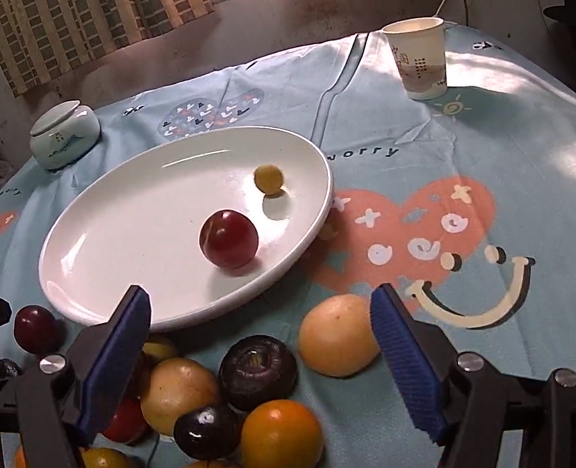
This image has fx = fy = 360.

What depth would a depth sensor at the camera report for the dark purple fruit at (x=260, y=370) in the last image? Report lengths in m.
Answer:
0.176 m.
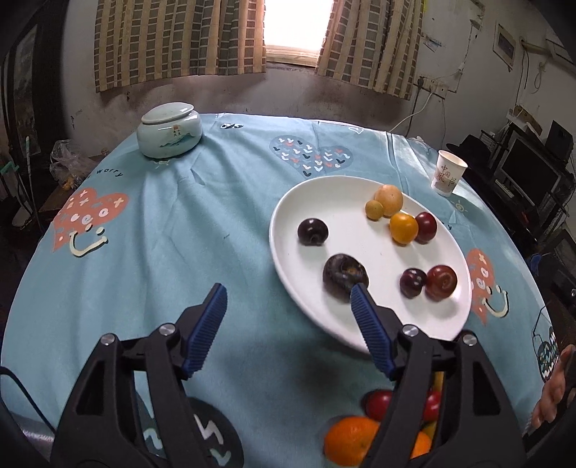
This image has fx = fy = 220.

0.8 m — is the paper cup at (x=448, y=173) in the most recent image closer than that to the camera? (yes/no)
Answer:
Yes.
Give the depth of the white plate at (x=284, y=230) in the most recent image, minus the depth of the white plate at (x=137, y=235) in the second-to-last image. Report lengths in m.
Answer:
-0.078 m.
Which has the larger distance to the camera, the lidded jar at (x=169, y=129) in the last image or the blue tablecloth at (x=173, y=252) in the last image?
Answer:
The lidded jar.
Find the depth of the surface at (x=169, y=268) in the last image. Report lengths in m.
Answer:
0.204 m.
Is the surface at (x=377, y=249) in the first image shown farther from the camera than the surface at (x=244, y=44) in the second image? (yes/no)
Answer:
No.
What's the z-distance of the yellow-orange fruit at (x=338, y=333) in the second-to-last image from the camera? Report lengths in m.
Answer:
0.175 m.
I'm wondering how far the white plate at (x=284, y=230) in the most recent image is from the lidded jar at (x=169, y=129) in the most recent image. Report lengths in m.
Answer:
0.283 m.
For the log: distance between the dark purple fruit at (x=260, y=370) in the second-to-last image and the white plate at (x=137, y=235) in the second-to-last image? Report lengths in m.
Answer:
0.194 m.
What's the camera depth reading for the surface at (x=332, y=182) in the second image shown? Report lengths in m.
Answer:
0.302 m.
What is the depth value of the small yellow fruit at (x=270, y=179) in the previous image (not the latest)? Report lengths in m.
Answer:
0.298 m.
